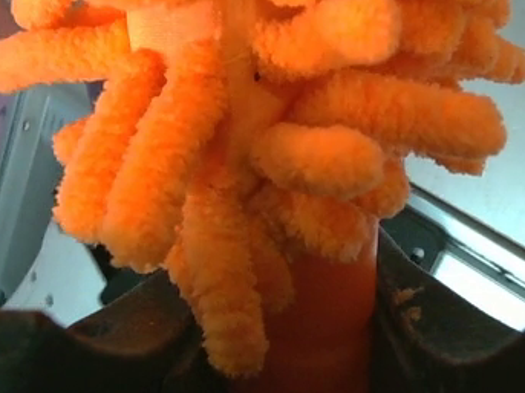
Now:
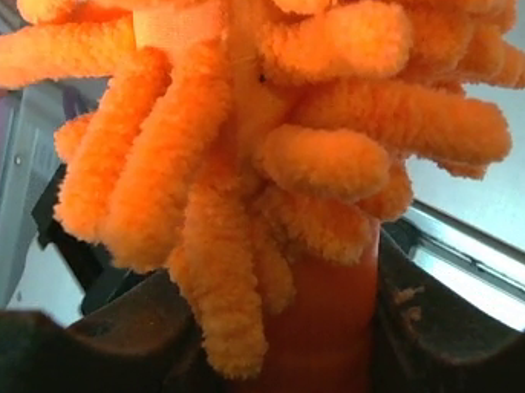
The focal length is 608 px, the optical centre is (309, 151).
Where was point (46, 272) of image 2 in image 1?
[65, 257]
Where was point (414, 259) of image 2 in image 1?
[440, 264]
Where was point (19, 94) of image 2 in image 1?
hidden
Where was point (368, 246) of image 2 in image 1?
on the gripper
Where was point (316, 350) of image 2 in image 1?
moved
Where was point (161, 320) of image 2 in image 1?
on the gripper
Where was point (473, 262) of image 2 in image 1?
[503, 272]
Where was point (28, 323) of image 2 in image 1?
on the gripper
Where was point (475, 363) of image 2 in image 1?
on the gripper
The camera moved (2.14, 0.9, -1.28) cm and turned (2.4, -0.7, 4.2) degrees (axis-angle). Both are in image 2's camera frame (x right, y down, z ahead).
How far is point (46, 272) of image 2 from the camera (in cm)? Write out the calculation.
Match in image 1: (65, 257)
Lens distortion: small
Corrected for the turn = (65, 257) rotated by (-2.4, 0.7, -4.2) degrees = (81, 300)
Shift in x = 81 - 46 = 35 px
Pixels from centre = 81 - 309 = -228 px
Depth = (focal length · move right - pixels from centre · move ahead) / shift = (608 · 2.14 - (-228) · (-1.28)) / 35 = (1301.12 - 291.84) / 35 = 1009.28 / 35 = 28.8 cm
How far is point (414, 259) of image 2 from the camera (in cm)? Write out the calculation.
Match in image 1: (440, 264)
Lens distortion: small
Corrected for the turn = (440, 264) rotated by (-2.4, 0.7, -4.2) degrees = (458, 281)
Shift in x = 458 - 414 = 44 px
Pixels from centre = 458 - 309 = 149 px
Depth = (focal length · move right - pixels from centre · move ahead) / shift = (608 · 2.14 - 149 · (-1.28)) / 44 = (1301.12 - (-190.72)) / 44 = 1491.84 / 44 = 33.9 cm
